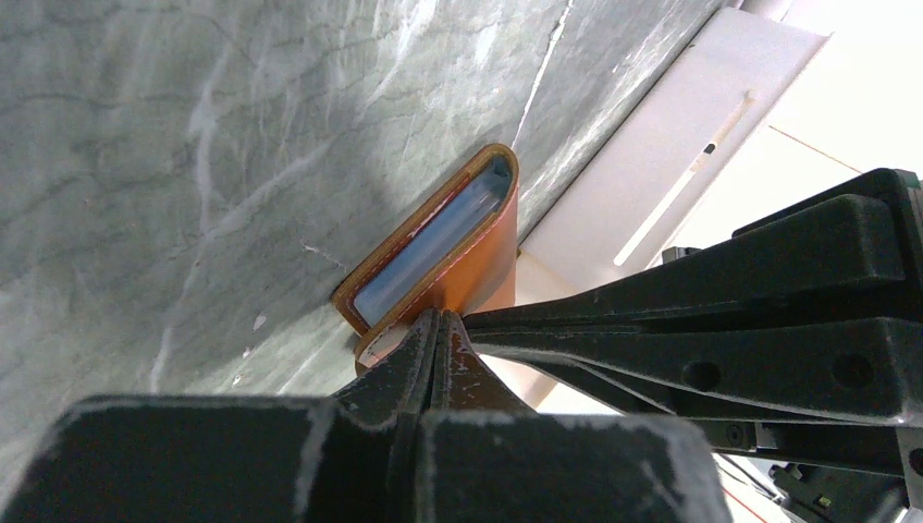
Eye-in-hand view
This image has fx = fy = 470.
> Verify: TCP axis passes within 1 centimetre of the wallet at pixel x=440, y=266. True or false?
False
